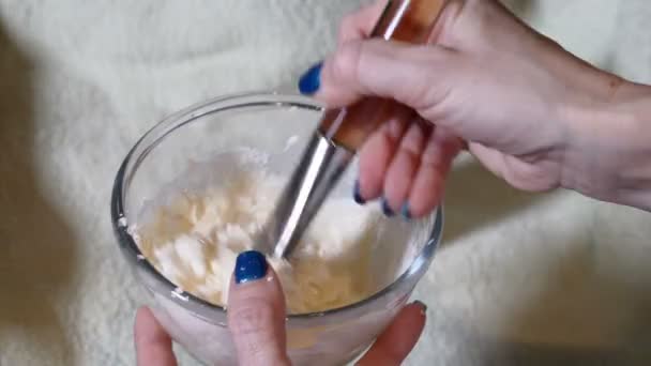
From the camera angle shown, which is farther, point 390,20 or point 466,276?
point 466,276

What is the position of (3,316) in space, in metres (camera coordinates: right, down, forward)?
(-0.22, 0.09, 0.56)

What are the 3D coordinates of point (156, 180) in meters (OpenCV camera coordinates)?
(-0.11, 0.00, 0.53)

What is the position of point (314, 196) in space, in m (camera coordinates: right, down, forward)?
(-0.01, 0.01, 0.49)

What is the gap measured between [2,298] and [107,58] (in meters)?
0.19

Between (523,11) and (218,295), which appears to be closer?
(218,295)

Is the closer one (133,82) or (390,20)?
(390,20)

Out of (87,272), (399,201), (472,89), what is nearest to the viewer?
(472,89)

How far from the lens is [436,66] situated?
0.39 meters

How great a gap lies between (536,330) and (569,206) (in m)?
0.11

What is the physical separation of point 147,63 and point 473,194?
270 millimetres

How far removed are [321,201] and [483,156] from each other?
0.13m

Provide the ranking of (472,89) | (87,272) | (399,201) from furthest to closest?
1. (87,272)
2. (399,201)
3. (472,89)

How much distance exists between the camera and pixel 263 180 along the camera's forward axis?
0.56m

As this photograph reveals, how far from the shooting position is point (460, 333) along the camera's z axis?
58 cm

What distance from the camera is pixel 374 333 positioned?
462 mm

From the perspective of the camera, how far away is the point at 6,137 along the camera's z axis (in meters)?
0.61

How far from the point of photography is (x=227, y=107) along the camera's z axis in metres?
0.55

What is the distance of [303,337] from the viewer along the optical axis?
424 mm

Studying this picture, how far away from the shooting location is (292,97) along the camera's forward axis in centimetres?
55

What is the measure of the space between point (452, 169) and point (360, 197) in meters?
0.17

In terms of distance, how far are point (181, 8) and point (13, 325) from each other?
26 cm

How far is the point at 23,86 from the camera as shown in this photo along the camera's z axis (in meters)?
0.62
